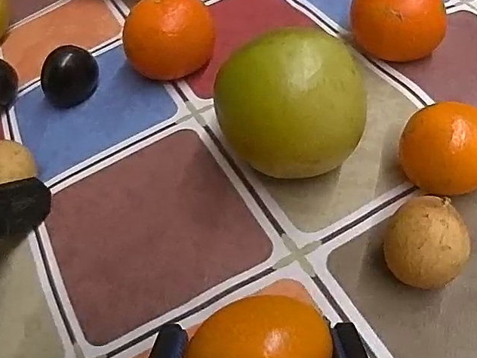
### I'd like to know the width of the large green fruit at pixel (289,91). (Unit: inches)
roughly 1.8in

### What is the direct line distance between the large green fruit at pixel (289,91) and the small brown fruit at pixel (428,245)? (Unit: inches)
Straight line: 2.2in.

### please estimate depth for the large green fruit at pixel (289,91)
(Unit: inches)
The large green fruit at pixel (289,91) sits about 5.0in away.

